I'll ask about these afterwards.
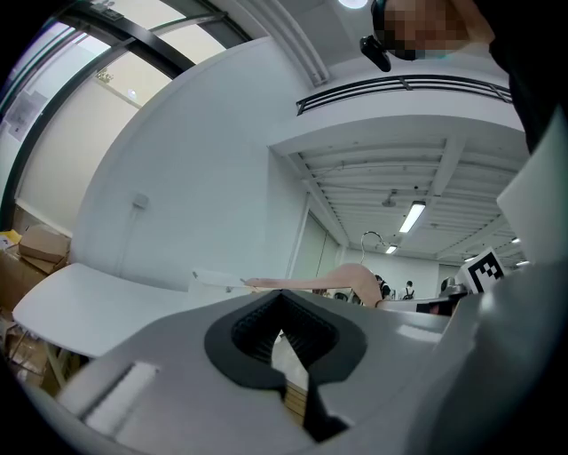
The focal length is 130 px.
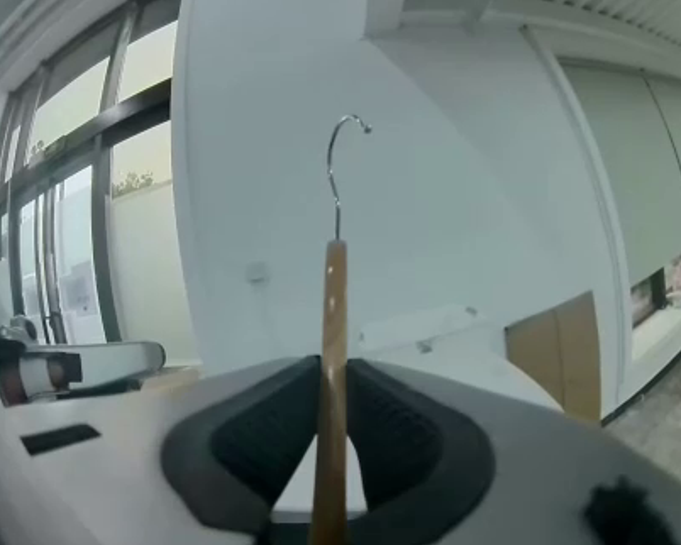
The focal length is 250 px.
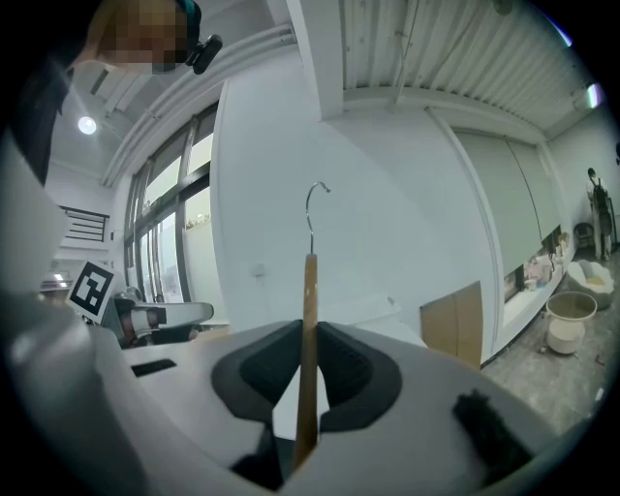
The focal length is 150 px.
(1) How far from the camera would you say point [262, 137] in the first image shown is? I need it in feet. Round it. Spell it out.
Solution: Four feet
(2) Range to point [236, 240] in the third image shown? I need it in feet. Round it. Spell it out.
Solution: Three feet
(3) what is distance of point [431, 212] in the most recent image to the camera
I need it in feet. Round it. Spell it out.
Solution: Three feet
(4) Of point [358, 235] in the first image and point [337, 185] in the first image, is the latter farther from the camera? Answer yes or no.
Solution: No
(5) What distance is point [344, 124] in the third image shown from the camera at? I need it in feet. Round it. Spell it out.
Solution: Three feet
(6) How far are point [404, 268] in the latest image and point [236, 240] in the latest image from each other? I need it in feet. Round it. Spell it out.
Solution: Four feet
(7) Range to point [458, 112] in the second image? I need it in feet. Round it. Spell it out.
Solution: Three feet
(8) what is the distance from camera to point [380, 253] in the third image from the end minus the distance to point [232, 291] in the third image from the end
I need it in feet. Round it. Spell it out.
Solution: Thirteen feet
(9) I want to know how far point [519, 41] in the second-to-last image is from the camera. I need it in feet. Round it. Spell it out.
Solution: Three feet
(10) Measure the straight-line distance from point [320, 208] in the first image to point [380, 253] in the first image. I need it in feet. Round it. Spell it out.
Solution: Thirteen feet
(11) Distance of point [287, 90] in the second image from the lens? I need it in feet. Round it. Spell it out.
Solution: Three feet
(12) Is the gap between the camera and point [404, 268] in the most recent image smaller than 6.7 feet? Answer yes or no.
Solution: Yes
